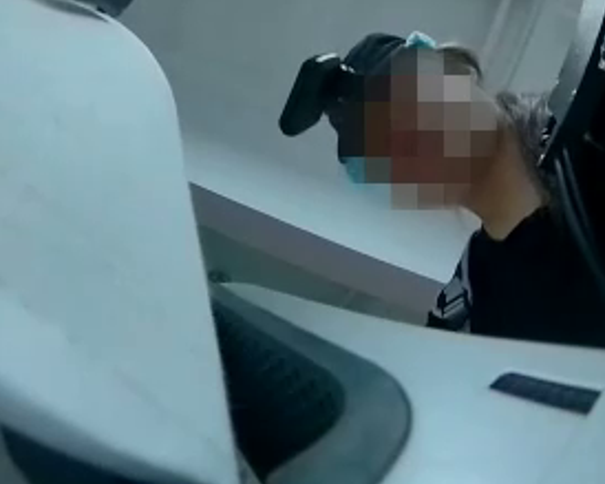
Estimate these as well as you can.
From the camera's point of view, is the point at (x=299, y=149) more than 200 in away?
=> No.
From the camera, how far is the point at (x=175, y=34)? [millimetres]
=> About 2207 mm.
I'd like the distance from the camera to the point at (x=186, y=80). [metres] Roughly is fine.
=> About 2.45 m.
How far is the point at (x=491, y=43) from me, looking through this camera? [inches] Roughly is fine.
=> About 73 in.
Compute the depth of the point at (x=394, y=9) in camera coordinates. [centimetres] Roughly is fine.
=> About 198 cm.
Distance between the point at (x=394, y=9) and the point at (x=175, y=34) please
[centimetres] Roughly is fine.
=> About 175 cm.
